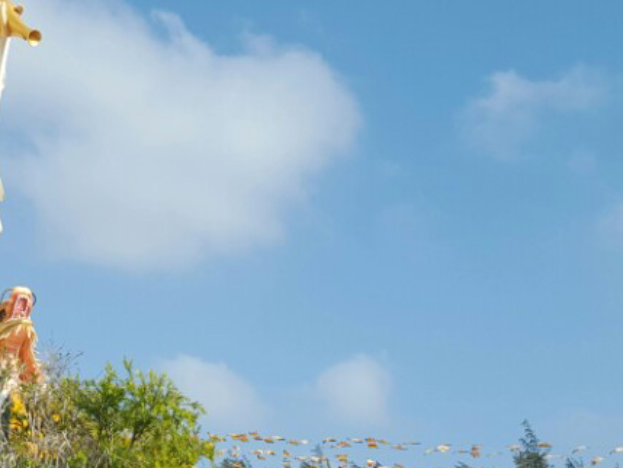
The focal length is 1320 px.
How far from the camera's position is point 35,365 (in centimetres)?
899

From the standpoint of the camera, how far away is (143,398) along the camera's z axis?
8.37 m

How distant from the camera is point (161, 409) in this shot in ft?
27.5

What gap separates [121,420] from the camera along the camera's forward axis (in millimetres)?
8302

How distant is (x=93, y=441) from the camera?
26.6 feet

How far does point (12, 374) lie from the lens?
28.6 ft

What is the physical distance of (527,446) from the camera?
34.6 meters
